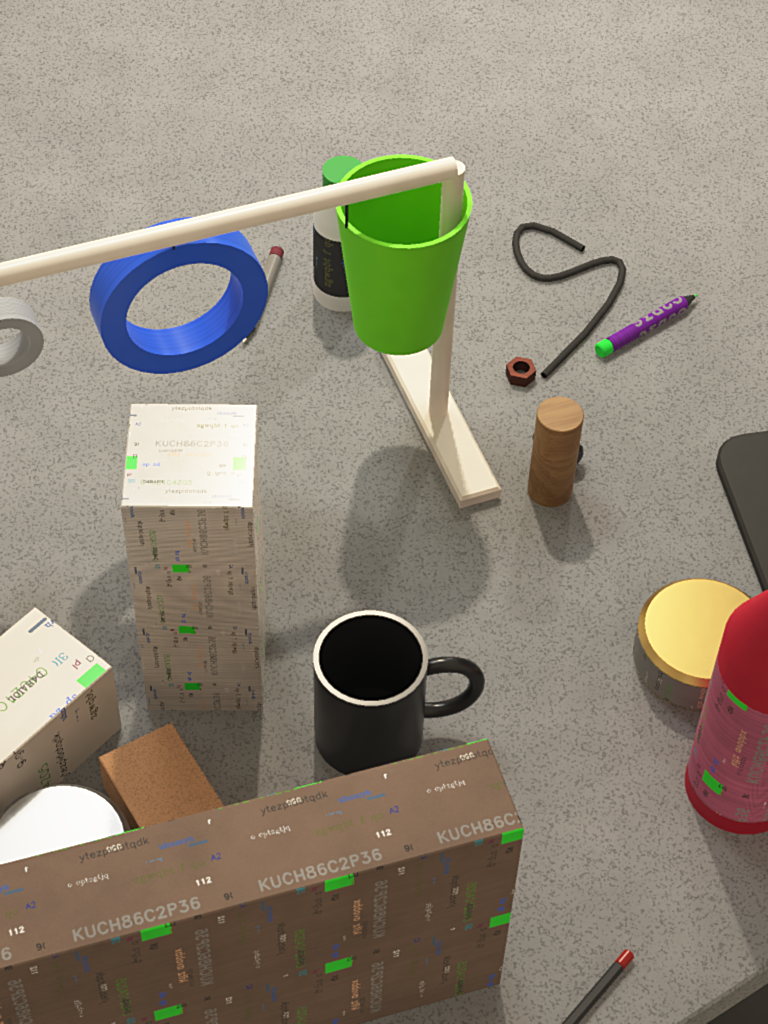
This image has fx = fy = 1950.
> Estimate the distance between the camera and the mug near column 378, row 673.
approx. 122.4 cm
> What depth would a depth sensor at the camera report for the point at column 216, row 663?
approx. 118.7 cm
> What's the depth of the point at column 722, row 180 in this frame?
approx. 154.9 cm
